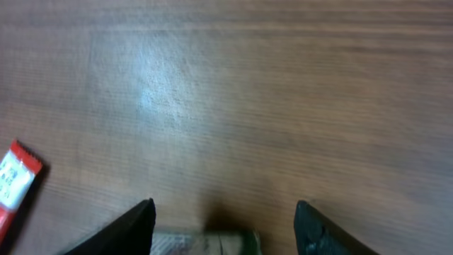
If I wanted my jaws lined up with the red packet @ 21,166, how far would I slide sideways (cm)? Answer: Roughly 12.7 centimeters left.
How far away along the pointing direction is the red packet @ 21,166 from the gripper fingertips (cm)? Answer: 4.6 centimeters in the pointing direction.
